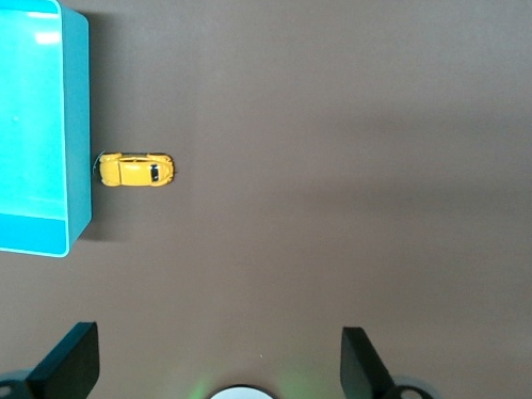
Which half of the picture would contain the yellow beetle car, left or right, after a flip that keeps the left and right edges where they are? Left
A card covers exactly one half of the image, left or right. Which half must it be if the yellow beetle car is showing? Right
